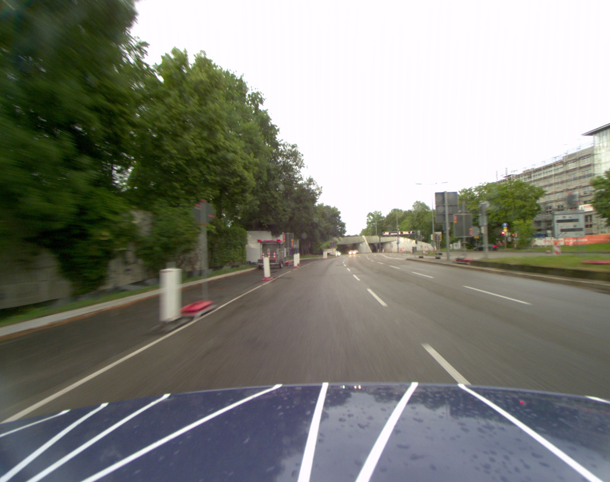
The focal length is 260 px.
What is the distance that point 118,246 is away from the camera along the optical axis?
11.7 metres

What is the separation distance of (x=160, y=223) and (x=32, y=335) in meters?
8.85

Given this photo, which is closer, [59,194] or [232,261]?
[59,194]

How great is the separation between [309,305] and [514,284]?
8890 mm

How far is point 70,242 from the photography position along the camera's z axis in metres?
11.5

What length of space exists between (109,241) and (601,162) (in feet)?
256

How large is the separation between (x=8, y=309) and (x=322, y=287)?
1145cm

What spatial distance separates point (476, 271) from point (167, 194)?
18426 millimetres

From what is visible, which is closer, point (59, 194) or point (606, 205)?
point (59, 194)

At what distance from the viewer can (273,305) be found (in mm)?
8221

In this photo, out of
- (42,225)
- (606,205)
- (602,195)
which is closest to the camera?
(42,225)

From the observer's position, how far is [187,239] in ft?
41.0

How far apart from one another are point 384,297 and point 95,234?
451 inches

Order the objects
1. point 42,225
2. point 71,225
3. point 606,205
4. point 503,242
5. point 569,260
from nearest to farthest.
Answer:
point 42,225 → point 71,225 → point 569,260 → point 606,205 → point 503,242

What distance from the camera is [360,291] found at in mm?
10729

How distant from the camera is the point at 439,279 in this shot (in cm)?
1301

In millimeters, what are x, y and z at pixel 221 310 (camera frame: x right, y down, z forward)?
(-2402, 2058, 7996)

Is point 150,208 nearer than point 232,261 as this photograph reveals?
Yes

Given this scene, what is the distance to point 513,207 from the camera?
46967 millimetres

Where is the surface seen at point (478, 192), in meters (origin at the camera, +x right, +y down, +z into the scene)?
(40.41, -11.29, 58.28)

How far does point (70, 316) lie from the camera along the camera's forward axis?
7.39 metres

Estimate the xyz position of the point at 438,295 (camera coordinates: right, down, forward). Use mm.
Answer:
(4819, 1945, 8997)

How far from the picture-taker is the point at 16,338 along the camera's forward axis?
6053 millimetres
